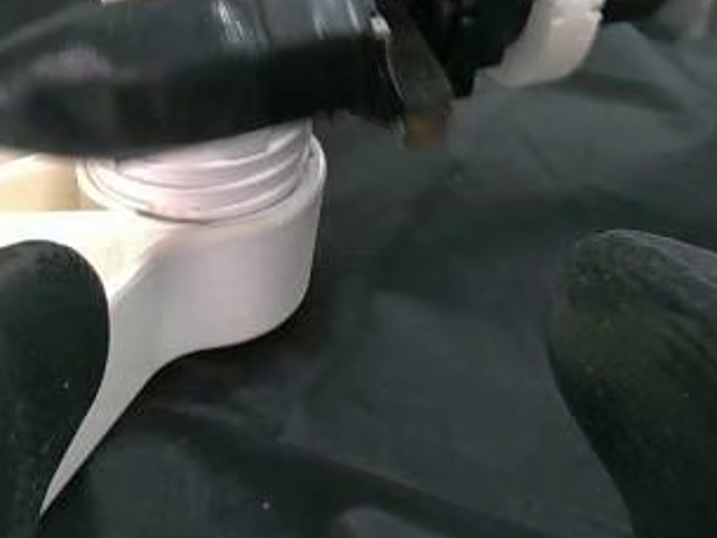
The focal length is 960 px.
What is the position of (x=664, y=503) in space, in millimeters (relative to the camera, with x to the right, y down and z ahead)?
(25, 19, 82)

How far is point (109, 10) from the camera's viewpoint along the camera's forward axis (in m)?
0.156

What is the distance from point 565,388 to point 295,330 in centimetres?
12.9

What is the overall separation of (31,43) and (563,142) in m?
0.187

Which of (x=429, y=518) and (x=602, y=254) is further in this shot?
(x=429, y=518)

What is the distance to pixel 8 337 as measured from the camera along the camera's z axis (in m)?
0.076

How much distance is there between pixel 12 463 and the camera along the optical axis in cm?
7.2

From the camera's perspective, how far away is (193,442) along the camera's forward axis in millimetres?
198

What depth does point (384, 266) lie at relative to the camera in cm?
24.6

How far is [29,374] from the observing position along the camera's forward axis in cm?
7.8

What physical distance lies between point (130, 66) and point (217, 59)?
1.4 centimetres

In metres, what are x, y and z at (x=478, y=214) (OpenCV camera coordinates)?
(0.032, -0.015, 0.268)

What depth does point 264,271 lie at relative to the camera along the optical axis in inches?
7.99

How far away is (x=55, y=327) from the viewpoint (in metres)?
0.085

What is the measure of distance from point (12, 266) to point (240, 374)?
0.431 feet

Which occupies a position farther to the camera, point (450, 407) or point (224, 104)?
point (450, 407)

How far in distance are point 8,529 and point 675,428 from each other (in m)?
0.053

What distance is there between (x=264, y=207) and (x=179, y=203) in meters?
0.018

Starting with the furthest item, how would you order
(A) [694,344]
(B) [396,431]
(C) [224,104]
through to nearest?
(B) [396,431] → (C) [224,104] → (A) [694,344]

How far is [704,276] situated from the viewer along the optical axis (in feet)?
0.268

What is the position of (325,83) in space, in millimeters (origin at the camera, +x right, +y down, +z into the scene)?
(-6, -32, 165)

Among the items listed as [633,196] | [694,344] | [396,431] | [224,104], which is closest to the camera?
[694,344]

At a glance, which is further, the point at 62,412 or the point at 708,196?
the point at 708,196
